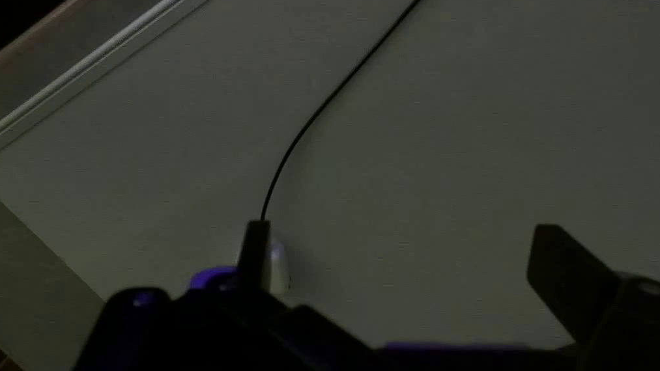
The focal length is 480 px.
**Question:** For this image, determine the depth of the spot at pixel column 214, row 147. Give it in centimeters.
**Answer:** 41.4 centimeters

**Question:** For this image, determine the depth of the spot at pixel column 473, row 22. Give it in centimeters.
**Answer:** 36.9 centimeters

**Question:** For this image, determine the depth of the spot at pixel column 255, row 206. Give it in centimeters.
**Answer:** 43.9 centimeters

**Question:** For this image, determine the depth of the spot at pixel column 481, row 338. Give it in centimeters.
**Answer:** 50.9 centimeters

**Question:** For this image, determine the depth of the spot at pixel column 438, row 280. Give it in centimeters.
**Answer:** 47.6 centimeters

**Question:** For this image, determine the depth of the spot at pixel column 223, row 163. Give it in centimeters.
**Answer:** 42.1 centimeters

